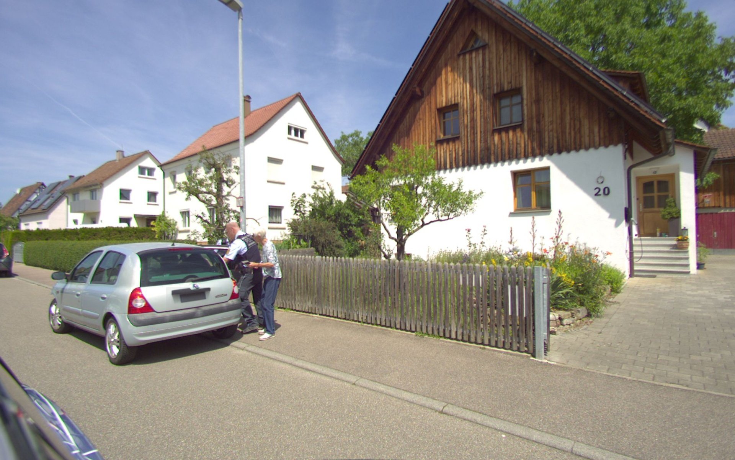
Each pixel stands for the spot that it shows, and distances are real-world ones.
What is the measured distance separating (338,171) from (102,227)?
846 inches

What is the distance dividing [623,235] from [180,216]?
26.4 metres

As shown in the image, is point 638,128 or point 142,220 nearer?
point 638,128

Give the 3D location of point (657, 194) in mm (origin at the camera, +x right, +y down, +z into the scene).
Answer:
(10030, -1132, 12932)

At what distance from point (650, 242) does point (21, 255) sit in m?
32.0

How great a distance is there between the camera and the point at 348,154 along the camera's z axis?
43.7 meters

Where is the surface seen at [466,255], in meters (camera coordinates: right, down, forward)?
(3.14, 0.79, 11.48)

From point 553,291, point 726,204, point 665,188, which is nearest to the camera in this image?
point 553,291

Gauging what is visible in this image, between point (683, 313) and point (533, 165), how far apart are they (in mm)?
6385

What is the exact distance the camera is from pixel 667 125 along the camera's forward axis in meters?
9.31

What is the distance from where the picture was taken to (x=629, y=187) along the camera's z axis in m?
10.9

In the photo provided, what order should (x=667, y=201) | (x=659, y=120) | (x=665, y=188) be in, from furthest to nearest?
(x=665, y=188), (x=667, y=201), (x=659, y=120)

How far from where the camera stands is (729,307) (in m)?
6.76

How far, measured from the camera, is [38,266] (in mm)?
20086

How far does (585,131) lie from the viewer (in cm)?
1097

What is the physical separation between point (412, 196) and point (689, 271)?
29.2ft

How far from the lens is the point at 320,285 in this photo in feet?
26.5

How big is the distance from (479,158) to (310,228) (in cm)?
641

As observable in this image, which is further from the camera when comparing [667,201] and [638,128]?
[667,201]

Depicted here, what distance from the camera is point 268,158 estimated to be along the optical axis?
2408 cm

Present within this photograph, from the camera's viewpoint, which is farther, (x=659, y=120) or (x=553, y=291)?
(x=659, y=120)

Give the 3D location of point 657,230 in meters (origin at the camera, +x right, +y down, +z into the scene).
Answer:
(10.01, 0.07, 12.91)

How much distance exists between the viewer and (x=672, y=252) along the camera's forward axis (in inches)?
450
